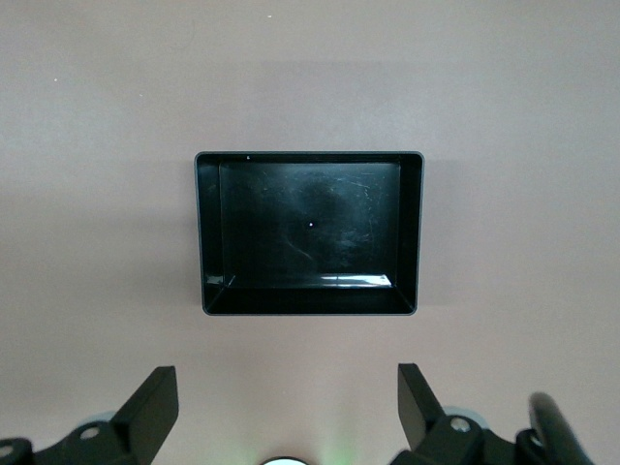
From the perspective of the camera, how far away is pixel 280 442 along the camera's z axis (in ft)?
2.35

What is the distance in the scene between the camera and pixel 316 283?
65.5 centimetres

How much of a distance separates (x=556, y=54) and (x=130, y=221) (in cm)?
74.1

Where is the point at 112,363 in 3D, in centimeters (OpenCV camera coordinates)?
(-37.1, 24.1, 69.1)

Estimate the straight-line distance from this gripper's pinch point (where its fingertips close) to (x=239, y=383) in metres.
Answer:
0.59

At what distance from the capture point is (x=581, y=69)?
1.902 feet

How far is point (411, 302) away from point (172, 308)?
1.358ft

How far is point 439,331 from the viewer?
66.7 centimetres

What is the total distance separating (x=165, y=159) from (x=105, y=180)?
0.363ft

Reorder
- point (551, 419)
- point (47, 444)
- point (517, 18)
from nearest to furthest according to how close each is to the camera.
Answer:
1. point (551, 419)
2. point (517, 18)
3. point (47, 444)

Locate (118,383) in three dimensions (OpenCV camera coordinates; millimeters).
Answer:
(-364, 280, 698)

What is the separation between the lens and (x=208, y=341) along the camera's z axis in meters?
0.68

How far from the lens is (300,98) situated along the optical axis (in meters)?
0.60

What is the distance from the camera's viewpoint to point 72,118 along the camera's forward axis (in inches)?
23.97

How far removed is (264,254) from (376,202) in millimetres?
208

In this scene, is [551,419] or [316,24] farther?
[316,24]

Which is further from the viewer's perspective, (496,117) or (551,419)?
(496,117)

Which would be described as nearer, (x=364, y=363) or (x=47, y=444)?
(x=364, y=363)

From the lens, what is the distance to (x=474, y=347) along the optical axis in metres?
0.67

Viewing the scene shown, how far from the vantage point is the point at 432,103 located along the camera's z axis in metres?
0.59

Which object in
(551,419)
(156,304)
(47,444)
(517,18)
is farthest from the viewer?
(47,444)

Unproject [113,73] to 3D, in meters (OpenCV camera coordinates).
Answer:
(-0.318, -0.258, 0.595)

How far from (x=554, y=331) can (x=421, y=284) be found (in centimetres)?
25.7

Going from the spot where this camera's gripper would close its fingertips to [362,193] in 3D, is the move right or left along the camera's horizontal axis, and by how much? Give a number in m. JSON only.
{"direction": "right", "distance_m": 0.094}

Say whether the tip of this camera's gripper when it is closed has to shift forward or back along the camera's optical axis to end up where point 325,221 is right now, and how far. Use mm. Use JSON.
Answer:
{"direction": "forward", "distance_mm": 470}

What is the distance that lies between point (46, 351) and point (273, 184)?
0.53 metres

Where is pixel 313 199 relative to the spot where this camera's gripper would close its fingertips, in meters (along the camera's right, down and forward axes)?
(0.012, -0.118, 0.464)
